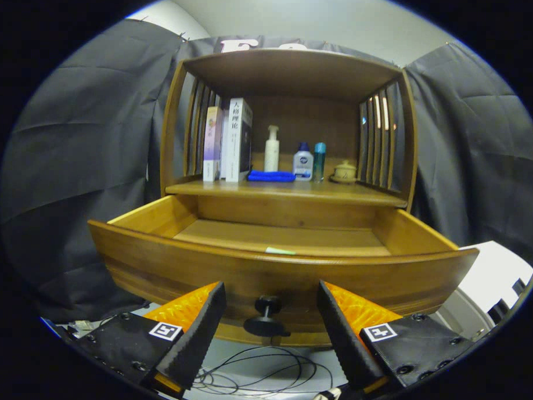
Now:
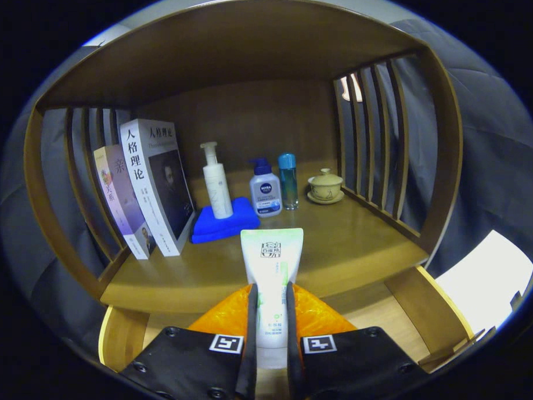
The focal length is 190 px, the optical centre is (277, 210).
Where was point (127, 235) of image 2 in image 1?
[208, 160]
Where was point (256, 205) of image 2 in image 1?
[294, 170]
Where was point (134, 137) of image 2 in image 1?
[238, 106]
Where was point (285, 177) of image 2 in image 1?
[317, 158]
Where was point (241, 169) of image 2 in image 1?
[288, 153]
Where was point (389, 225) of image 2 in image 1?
[382, 192]
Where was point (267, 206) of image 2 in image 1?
[302, 172]
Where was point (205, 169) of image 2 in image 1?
[267, 141]
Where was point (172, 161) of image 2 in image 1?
[248, 131]
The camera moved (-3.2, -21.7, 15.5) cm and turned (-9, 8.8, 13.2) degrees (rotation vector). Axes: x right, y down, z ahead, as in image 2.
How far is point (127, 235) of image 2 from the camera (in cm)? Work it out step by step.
Same point in image 1: (208, 160)
Lens distortion: too large to triangulate
Depth ≈ 25.3 cm
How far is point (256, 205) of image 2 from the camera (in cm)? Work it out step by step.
Same point in image 1: (294, 170)
Lens distortion: too large to triangulate
Depth ≈ 39.4 cm
